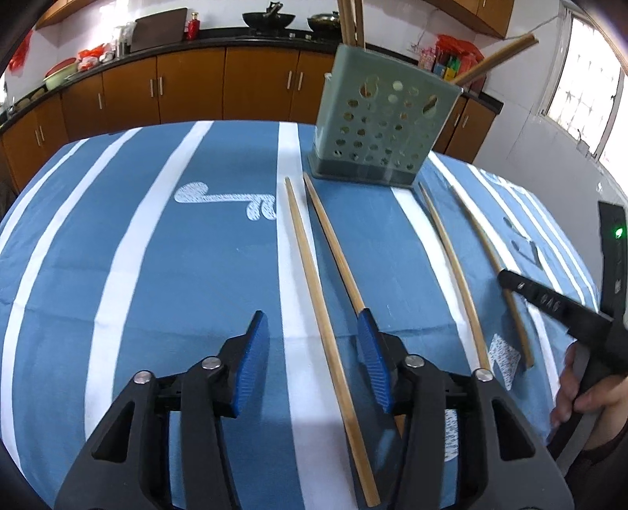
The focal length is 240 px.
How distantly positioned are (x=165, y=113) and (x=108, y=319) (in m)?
1.379

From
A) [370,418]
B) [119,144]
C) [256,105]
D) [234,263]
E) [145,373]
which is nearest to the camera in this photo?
[145,373]

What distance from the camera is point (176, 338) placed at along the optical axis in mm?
119

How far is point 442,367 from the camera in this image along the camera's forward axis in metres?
0.136

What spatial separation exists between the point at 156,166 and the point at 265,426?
270 mm

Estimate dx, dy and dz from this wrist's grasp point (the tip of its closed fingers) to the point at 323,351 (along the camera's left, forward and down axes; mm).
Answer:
(-6, 3, 22)

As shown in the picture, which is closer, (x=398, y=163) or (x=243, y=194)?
(x=243, y=194)

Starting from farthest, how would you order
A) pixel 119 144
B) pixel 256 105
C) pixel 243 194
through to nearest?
pixel 256 105, pixel 119 144, pixel 243 194

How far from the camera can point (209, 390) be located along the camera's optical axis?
0.062 m

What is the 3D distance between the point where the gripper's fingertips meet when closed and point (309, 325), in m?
0.015

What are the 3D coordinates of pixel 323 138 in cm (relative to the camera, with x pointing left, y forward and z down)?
(-1.0, 21.7, -11.3)

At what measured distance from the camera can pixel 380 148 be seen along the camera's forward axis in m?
0.227

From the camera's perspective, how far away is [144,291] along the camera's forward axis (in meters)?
0.132

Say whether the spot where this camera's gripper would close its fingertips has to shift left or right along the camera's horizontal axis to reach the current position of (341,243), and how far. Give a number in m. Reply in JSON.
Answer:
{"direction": "right", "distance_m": 0.023}

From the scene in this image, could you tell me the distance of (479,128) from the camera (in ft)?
4.418

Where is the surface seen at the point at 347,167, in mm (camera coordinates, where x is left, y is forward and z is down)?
(-36, 243, -92)

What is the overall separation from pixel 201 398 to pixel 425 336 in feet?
0.478

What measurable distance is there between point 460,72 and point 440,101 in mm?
1858

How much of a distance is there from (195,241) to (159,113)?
135.1cm

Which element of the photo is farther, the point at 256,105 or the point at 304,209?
the point at 256,105

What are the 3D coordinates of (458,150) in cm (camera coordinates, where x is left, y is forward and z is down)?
(-112.3, 150.8, -80.7)

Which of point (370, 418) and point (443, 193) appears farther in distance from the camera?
point (443, 193)

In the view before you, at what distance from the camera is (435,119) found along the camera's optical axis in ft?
0.651

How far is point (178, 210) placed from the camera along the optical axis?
0.602 feet

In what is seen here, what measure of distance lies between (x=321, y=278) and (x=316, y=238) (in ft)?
0.123

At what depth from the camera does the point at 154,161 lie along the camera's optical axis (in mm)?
226

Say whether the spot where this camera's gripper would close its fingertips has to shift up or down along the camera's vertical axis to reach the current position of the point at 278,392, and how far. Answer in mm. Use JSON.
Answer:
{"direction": "down", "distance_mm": 39}
